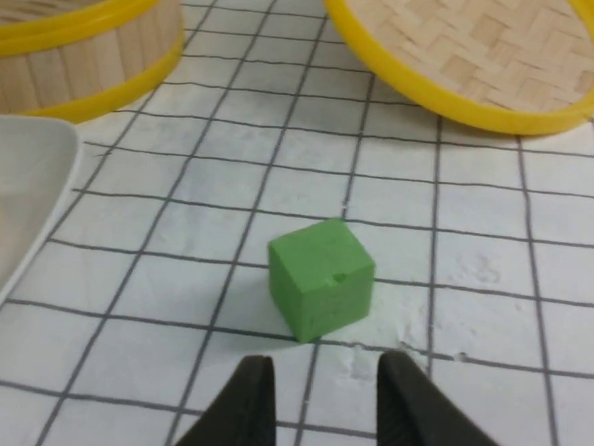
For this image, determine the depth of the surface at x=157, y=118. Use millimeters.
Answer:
397mm
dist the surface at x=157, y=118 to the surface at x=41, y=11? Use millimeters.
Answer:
141mm
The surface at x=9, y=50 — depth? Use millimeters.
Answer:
348mm
